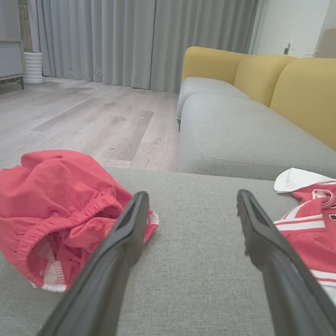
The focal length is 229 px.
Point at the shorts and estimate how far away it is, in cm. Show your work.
Pixel: (51, 201)
Opposite edges: (10, 263), (87, 155)
Size in pixels = sqrt((87 - 10)^2 + (263 - 155)^2) = 133 px
True size ≈ 13.5 cm
Depth = focal length * true size / size in pixels = 229 * 13.5 / 133 = 23.2 cm
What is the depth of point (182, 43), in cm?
333.2
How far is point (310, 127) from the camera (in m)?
1.10
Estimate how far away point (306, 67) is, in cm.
125.0
